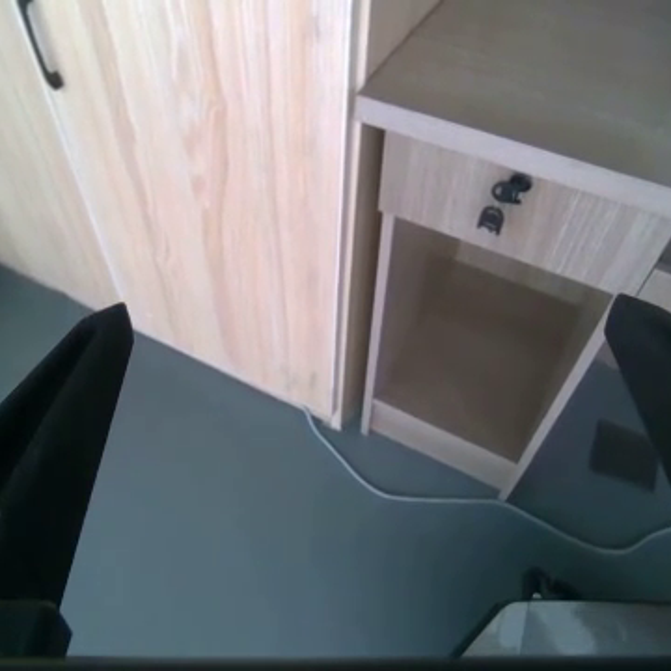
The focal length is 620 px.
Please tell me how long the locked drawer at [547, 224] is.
about 28.6 cm
